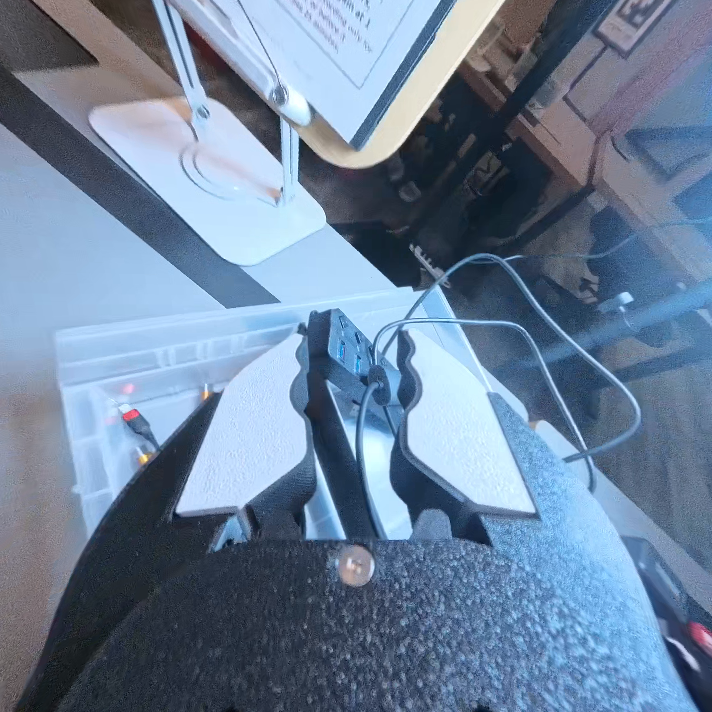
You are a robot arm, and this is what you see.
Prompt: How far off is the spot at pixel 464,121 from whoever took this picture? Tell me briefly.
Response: It's roughly 1158 mm from the lens.

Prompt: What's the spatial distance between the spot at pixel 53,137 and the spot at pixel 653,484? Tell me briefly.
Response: ~2760 mm

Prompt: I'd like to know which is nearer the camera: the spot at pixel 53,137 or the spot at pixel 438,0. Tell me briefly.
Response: The spot at pixel 438,0 is closer.

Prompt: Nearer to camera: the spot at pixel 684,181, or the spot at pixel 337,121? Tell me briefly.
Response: Should be the spot at pixel 337,121.

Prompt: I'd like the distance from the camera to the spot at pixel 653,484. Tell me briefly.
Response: Looks like 1802 mm.

